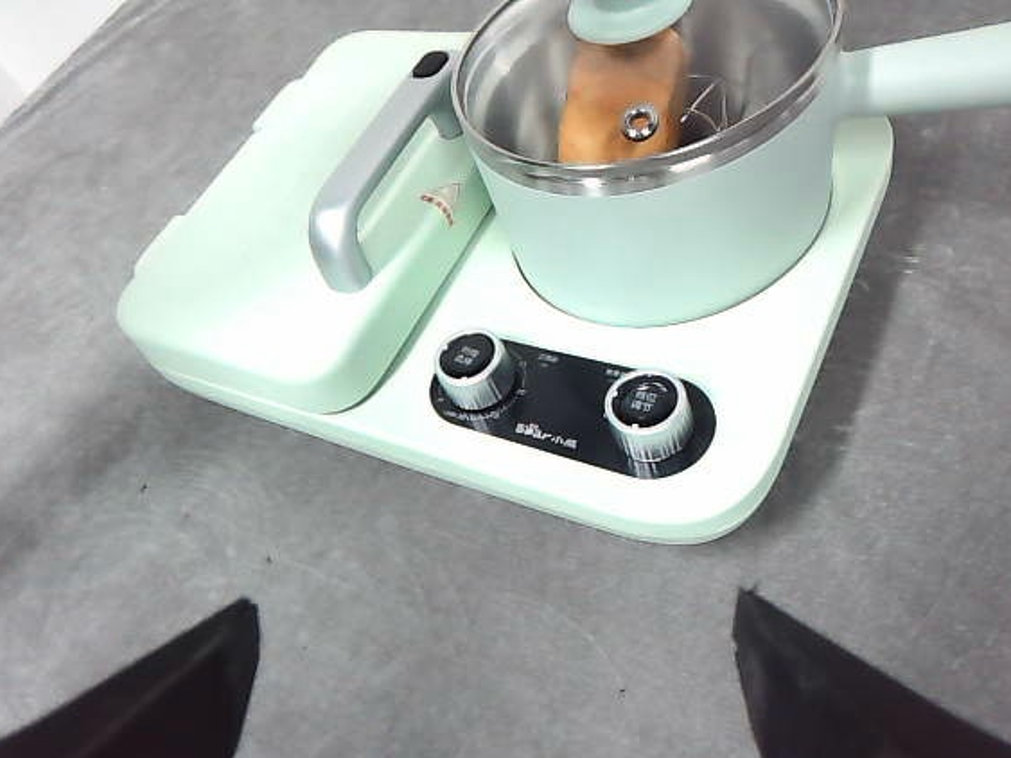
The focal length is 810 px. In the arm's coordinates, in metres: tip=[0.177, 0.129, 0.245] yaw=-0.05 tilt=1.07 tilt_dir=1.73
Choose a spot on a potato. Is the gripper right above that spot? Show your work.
Potato: at (624, 92)
Spot straight below the gripper: below the image
Gap right in the image ≈ 0.026 m
Gap up in the image ≈ 0.257 m
Image right, in the arm's axes = (cos(yaw), sin(yaw)) = (cos(-0.05), sin(-0.05)) = (0.999, -0.050)
Image up, in the arm's axes = (-sin(yaw), cos(yaw)) = (0.050, 0.999)
Move = gap right × image right + gap up × image up = 0.026 × (0.999, -0.050) + 0.257 × (0.050, 0.999) = (0.039, 0.255) m
Goal = tip + move = (0.177, 0.129) + (0.039, 0.255) = (0.216, 0.384) m
Distance to move = √(0.039² + 0.255²) = 0.258 m
Lined up (within 0.02 m)? 0.258 ≥ 0.02, so no
